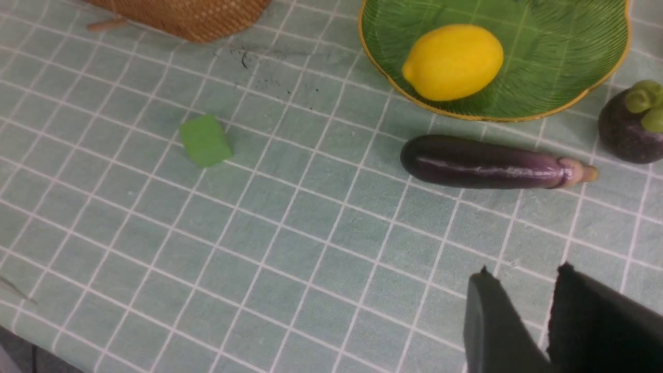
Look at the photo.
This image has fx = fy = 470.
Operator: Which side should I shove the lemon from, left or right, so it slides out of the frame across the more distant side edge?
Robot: Right
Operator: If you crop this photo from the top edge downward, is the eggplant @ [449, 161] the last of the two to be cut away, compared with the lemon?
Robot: Yes
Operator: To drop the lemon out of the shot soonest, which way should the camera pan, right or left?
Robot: Left
